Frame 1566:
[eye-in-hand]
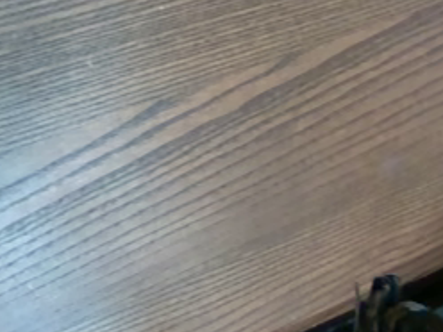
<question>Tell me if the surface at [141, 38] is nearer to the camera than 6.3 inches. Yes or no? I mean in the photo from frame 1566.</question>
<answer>No.</answer>
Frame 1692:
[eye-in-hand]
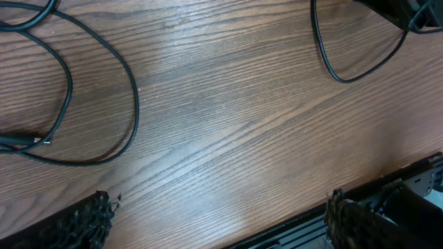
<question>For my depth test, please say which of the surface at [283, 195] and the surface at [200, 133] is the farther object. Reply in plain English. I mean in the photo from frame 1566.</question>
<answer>It's the surface at [283, 195].</answer>
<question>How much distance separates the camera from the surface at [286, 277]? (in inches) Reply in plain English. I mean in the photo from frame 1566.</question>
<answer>Roughly 15.7 inches from the viewpoint.</answer>
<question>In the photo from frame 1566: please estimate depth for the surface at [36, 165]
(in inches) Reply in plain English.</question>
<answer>Its depth is about 10.8 inches.</answer>
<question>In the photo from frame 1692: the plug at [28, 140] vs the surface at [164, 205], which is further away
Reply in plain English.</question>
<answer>The surface at [164, 205] is further.</answer>
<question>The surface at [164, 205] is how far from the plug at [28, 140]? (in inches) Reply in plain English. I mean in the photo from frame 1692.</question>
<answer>My estimate is 6.6 inches.</answer>
